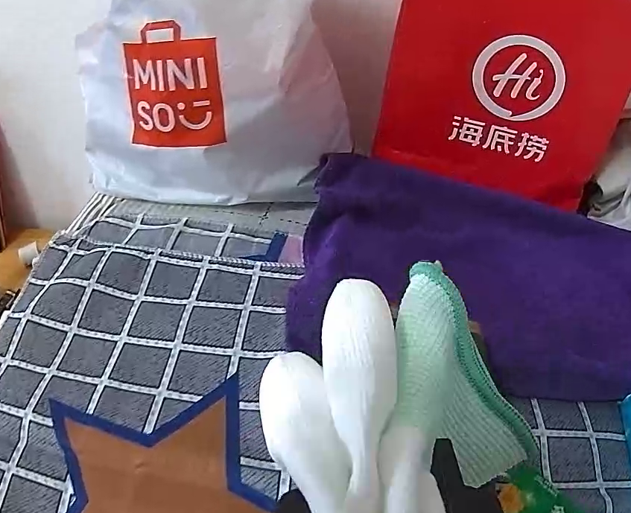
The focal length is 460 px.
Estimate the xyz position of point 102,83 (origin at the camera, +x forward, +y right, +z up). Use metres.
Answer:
(0.347, -0.186, 0.154)

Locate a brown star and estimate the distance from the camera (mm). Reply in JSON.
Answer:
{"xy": [147, 489], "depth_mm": 223}

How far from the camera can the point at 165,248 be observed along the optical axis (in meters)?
0.371

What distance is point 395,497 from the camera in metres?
0.075

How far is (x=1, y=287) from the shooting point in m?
0.568

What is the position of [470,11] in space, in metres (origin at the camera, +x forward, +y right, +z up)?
(0.333, 0.119, 0.213)

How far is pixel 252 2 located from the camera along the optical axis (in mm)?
280

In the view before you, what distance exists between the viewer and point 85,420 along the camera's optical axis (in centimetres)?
25.0

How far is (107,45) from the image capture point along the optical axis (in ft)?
1.045

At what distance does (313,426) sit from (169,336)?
0.814 ft

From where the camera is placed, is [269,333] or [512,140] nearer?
[269,333]

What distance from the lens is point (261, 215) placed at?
0.418 metres

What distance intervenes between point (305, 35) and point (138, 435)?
0.976ft

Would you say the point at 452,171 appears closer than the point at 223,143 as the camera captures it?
No

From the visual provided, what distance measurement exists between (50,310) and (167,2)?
0.772 feet

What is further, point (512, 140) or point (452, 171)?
point (452, 171)

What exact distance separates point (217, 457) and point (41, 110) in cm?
56.5

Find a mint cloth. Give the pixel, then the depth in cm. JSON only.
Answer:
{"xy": [438, 370], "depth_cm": 11.1}

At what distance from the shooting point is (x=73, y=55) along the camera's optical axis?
498 millimetres
